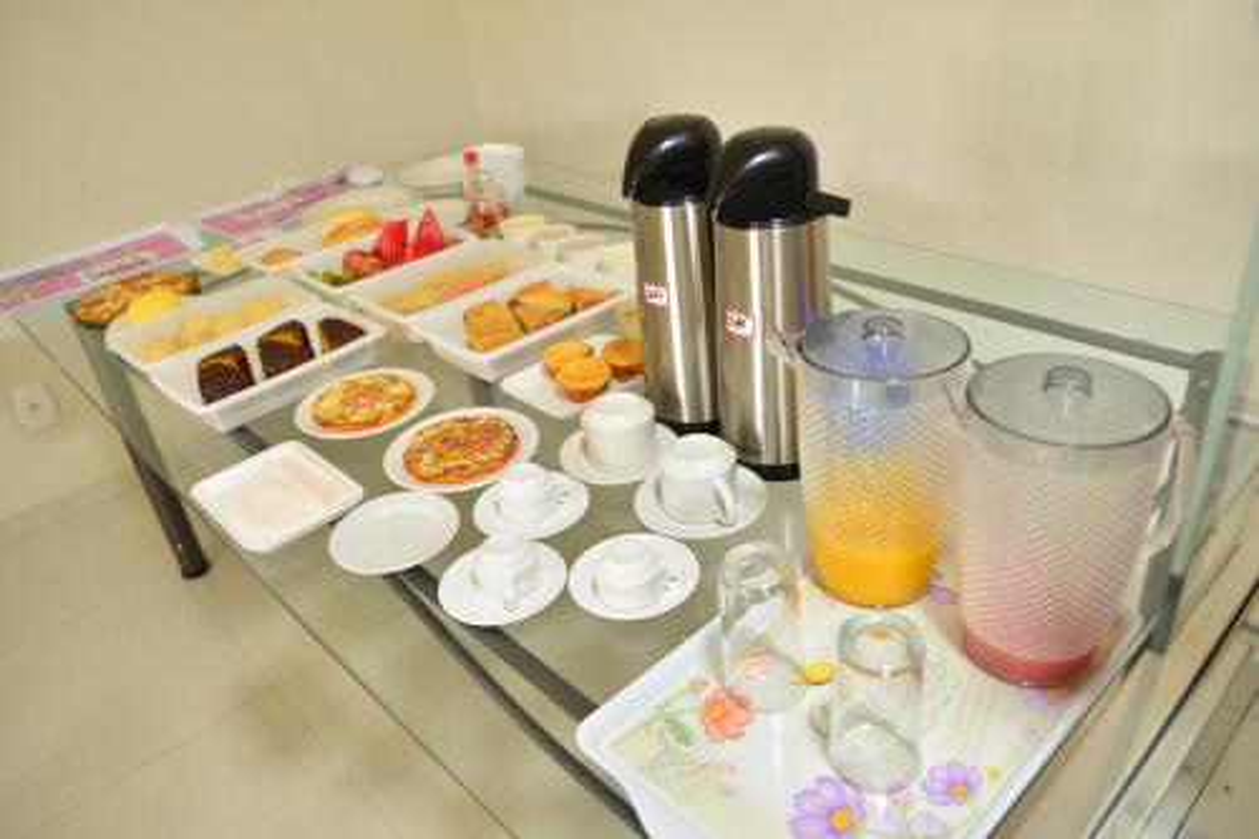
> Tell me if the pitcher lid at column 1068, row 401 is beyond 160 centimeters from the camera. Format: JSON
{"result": false}
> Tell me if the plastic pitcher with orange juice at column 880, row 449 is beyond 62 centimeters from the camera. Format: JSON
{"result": true}
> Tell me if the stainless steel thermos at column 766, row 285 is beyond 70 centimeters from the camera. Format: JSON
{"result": true}
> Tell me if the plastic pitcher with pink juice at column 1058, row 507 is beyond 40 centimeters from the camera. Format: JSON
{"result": true}
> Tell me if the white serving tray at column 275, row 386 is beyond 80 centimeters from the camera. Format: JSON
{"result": true}
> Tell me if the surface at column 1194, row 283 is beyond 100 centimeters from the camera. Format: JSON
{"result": true}
